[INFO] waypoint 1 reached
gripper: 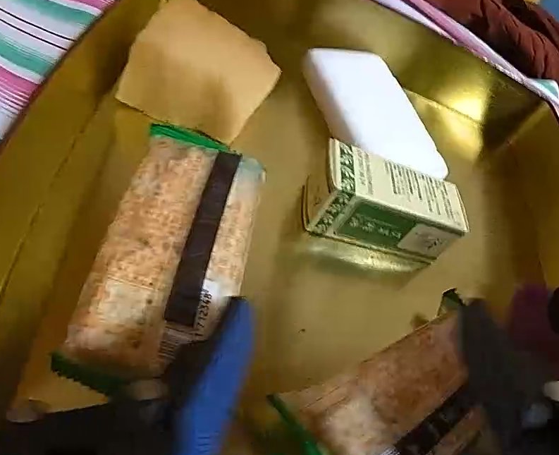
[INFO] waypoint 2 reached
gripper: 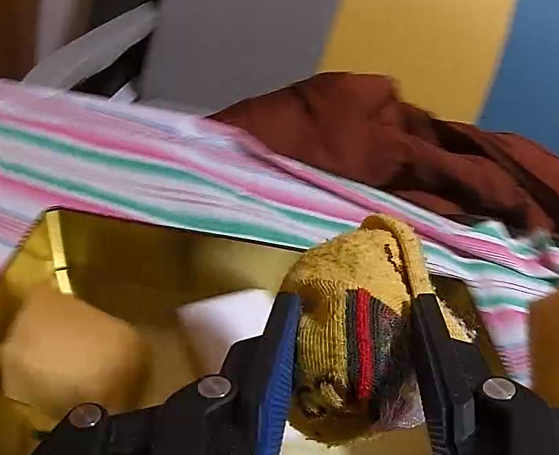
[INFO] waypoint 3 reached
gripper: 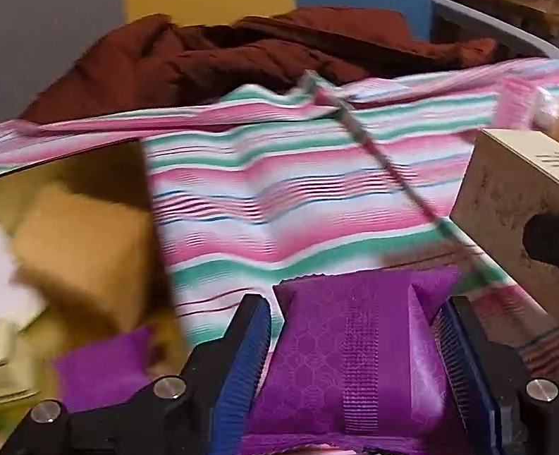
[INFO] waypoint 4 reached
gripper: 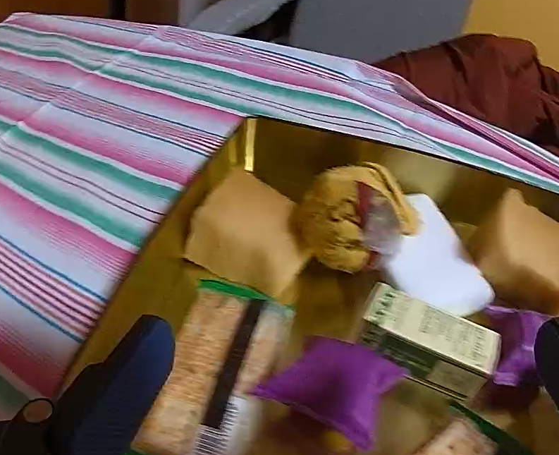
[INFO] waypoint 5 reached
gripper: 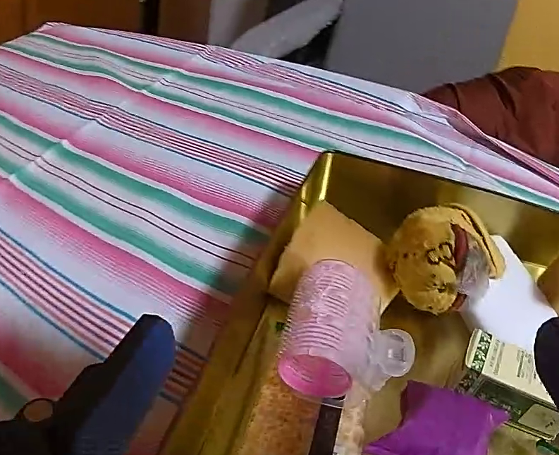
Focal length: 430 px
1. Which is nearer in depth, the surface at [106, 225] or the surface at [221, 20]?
surface at [106, 225]
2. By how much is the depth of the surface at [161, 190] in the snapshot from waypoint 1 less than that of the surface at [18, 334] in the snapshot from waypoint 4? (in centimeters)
6.1
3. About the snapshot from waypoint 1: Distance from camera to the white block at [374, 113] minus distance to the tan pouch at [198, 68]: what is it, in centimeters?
4.5
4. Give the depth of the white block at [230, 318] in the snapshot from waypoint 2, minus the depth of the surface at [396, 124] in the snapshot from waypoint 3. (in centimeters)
-14.3
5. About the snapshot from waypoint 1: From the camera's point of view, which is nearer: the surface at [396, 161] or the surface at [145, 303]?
surface at [145, 303]
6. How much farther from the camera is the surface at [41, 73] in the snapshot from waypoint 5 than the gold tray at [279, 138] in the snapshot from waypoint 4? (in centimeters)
14.0
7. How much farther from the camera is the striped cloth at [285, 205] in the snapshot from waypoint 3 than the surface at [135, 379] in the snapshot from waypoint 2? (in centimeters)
8.6
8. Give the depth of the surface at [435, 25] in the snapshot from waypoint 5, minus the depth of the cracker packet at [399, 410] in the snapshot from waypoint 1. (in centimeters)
69.5
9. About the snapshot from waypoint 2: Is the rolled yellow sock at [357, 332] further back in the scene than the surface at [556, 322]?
No
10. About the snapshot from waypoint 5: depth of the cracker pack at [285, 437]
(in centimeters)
17.1
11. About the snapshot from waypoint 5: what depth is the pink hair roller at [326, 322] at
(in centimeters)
18.0
